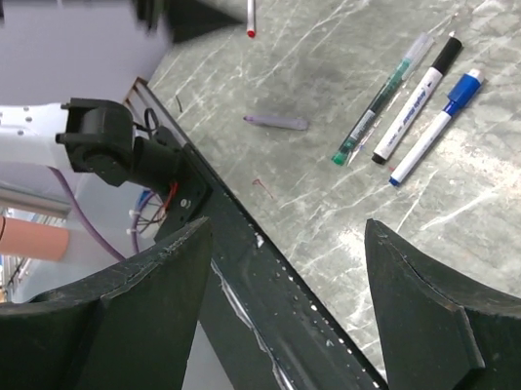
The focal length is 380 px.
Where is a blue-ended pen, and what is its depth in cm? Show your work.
Location: (471, 81)
Opposite edges: (391, 183), (480, 70)
Apparent size = √((480 - 391)² + (183 - 70)²) = 144 px
Actual size ≈ 11.1 cm
Distance from the camera = focal length · actual size / apparent size = 380 · 11.1 / 144 = 29.3 cm
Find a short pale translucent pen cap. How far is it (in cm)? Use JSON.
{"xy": [421, 46], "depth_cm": 34.2}
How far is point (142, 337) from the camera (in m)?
0.085
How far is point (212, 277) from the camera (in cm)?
42.6
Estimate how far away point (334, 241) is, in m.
0.345
